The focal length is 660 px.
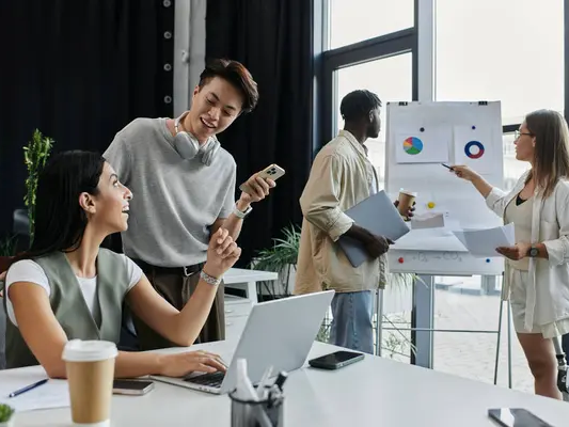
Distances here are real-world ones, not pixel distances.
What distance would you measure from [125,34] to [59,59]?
1.54 ft

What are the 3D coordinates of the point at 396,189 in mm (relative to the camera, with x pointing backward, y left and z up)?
(-3162, -541, 116)

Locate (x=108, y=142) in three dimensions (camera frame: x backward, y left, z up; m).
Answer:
(-4.21, 1.12, 0.45)

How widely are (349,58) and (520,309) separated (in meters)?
2.01

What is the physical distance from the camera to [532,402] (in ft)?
3.99

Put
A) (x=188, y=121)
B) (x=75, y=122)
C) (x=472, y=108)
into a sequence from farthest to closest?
(x=75, y=122) > (x=472, y=108) > (x=188, y=121)

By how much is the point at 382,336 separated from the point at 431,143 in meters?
1.18

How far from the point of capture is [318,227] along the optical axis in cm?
273

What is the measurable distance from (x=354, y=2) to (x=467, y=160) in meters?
1.51

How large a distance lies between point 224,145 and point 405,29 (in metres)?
1.46

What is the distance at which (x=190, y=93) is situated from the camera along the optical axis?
4.52 m

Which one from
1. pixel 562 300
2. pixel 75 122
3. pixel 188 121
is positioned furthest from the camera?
pixel 75 122

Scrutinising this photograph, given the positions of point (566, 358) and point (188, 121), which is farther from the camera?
point (566, 358)

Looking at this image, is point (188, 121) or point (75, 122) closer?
point (188, 121)

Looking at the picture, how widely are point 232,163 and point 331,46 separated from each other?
227 cm

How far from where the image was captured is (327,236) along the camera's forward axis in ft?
8.99

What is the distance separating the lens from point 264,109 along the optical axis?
4257 mm

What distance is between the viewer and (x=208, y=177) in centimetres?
206

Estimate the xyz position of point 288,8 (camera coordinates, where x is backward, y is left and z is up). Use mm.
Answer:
(-4196, -27, 1311)

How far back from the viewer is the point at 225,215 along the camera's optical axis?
2.12 m

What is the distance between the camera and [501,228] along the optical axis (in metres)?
2.57

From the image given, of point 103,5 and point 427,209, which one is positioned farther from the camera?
point 103,5

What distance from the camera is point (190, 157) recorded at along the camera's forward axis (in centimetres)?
201
